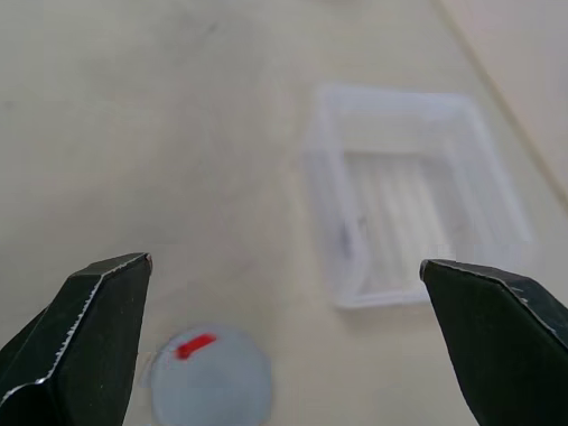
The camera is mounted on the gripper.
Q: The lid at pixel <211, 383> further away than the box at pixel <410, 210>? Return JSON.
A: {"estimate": false}
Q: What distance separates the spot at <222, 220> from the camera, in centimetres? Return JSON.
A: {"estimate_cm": 21.3}
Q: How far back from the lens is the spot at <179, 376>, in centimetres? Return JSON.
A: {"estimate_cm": 17.0}
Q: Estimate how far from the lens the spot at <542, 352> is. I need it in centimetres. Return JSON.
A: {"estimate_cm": 6.8}
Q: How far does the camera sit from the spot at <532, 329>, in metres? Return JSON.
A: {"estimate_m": 0.070}
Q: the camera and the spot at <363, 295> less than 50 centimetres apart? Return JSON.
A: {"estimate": true}
